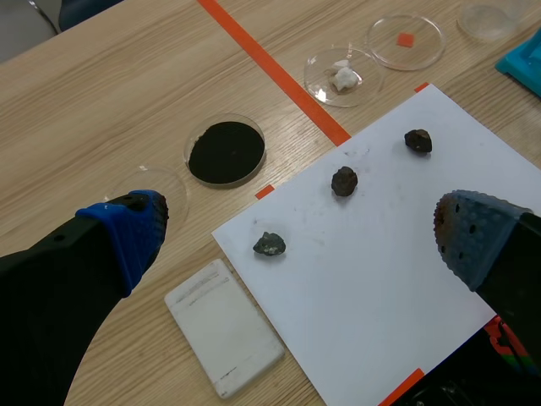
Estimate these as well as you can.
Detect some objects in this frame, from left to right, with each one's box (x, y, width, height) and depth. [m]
1. petri dish: [104, 165, 85, 78]; 0.358 m
2. black powder: [189, 122, 76, 62]; 0.361 m
3. orange tape strip: [198, 0, 153, 146]; 0.369 m
4. white paper sheet: [213, 86, 328, 320]; 0.306 m
5. dark rock: [253, 232, 33, 24]; 0.301 m
6. orange tape strip: [255, 184, 20, 16]; 0.343 m
7. petri dish: [304, 47, 80, 60]; 0.396 m
8. dark rock: [331, 167, 27, 30]; 0.317 m
9. white rock: [331, 67, 27, 24]; 0.374 m
10. white rock: [331, 59, 20, 15]; 0.386 m
11. petri dish: [366, 14, 79, 57]; 0.405 m
12. orange tape strip: [379, 369, 45, 37]; 0.264 m
13. orange square piece: [397, 32, 18, 15]; 0.406 m
14. dark rock: [404, 129, 28, 24]; 0.331 m
15. petri dish: [457, 0, 66, 41]; 0.405 m

